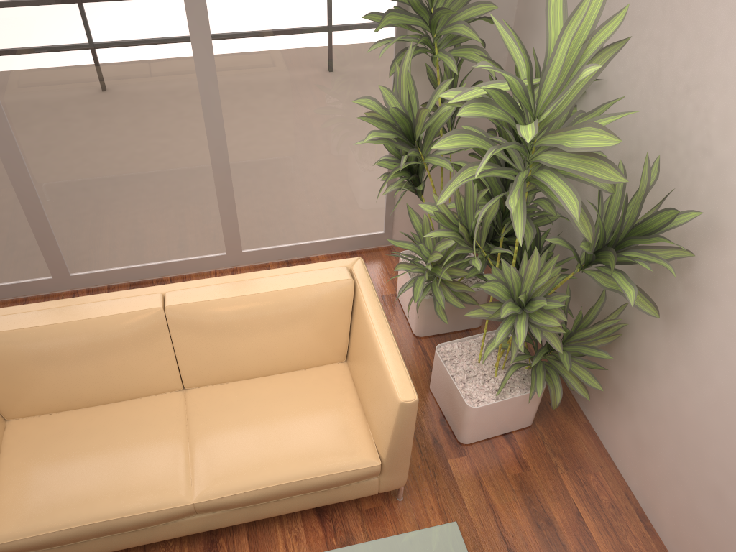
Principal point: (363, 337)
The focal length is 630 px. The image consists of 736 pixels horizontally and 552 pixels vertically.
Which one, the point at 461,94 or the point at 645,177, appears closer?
the point at 461,94

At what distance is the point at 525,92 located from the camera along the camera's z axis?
72.0 inches

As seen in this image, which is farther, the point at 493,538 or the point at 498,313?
the point at 493,538

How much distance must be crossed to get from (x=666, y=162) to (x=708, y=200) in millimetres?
260

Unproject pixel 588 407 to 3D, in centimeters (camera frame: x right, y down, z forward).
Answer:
(116, 36, 327)

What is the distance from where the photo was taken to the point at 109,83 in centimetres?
306

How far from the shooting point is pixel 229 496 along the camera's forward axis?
98.3 inches

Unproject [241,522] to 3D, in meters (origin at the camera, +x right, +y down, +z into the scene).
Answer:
(-0.51, 0.78, 2.66)

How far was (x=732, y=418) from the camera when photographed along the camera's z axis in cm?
229

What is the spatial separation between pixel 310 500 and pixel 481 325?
63.1 inches

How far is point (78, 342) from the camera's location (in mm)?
2552

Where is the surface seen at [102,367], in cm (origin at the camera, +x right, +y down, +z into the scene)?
(-109, 12, 264)

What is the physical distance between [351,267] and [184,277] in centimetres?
154

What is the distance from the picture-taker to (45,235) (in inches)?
140

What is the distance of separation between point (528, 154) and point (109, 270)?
106 inches

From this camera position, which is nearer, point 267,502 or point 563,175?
point 563,175

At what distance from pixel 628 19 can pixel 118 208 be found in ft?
8.80

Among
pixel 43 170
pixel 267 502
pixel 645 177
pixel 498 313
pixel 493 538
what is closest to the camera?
pixel 645 177

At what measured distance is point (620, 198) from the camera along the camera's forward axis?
2.22 meters

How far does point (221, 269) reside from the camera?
4.03m

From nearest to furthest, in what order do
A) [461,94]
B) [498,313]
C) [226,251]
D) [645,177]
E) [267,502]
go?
[461,94] < [645,177] < [498,313] < [267,502] < [226,251]

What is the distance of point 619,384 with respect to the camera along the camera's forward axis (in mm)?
2953

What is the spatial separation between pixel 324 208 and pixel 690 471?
2444 mm
